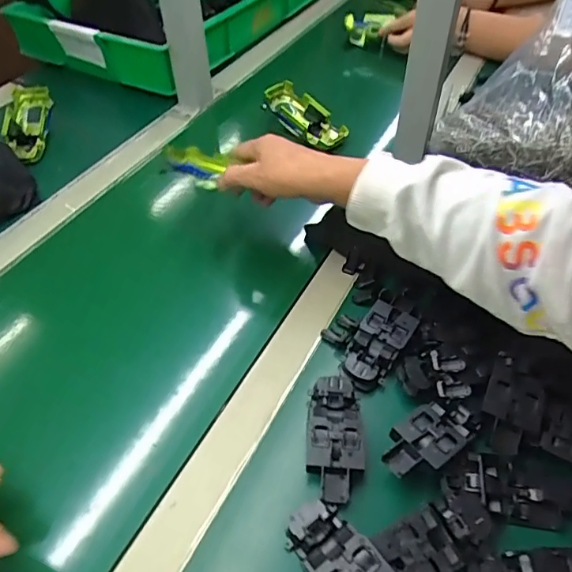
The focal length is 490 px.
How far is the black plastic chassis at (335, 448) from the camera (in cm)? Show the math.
Endpoints: (336, 374), (335, 505)
Actual span ≈ 10.3 cm
Span in pixels = sqrt((336 - 335)^2 + (505 - 374)^2) = 131 px
Depth = focal length * actual span / span in pixels = 490 * 10.3 / 131 = 38.5 cm
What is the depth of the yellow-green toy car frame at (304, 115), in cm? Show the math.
Endpoints: (269, 86), (338, 147)
Actual span ≈ 13.4 cm
Span in pixels = sqrt((338 - 269)^2 + (147 - 86)^2) = 92 px
Depth = focal length * actual span / span in pixels = 490 * 13.4 / 92 = 71.4 cm
